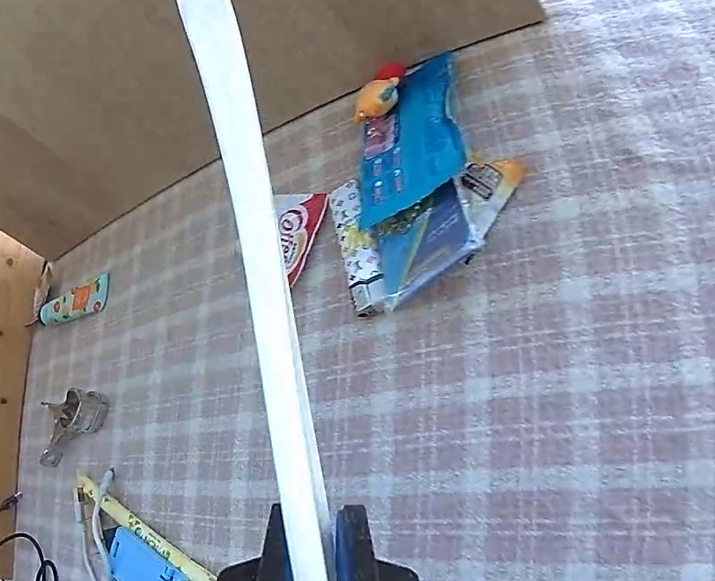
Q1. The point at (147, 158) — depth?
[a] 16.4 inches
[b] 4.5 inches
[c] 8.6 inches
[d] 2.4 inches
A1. a

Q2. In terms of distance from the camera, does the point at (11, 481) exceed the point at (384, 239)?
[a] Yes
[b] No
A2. a

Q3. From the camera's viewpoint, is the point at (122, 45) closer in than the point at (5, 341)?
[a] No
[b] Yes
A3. b

